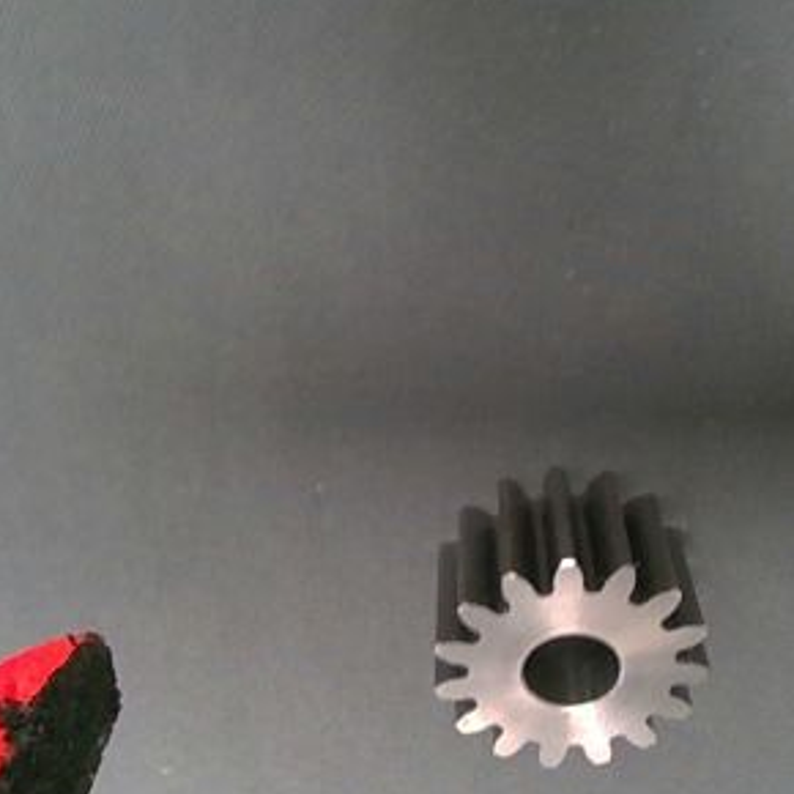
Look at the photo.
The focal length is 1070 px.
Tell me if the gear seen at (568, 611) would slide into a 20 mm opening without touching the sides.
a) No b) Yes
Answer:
a) No
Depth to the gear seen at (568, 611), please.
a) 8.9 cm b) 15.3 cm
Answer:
b) 15.3 cm
